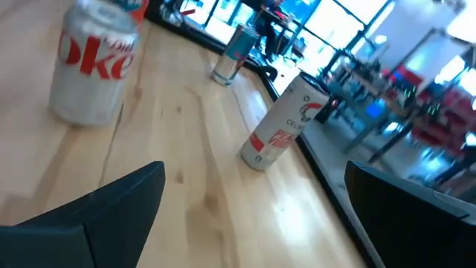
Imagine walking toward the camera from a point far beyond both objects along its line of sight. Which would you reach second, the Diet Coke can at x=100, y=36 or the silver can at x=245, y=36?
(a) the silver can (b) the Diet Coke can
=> (b) the Diet Coke can
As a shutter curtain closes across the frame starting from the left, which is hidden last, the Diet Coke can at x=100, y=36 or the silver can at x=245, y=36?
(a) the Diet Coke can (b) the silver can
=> (b) the silver can
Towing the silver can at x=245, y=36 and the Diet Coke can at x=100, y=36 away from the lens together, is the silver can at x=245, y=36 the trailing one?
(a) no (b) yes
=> (a) no
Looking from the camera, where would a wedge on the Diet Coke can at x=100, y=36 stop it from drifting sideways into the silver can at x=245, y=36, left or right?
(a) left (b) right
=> (b) right
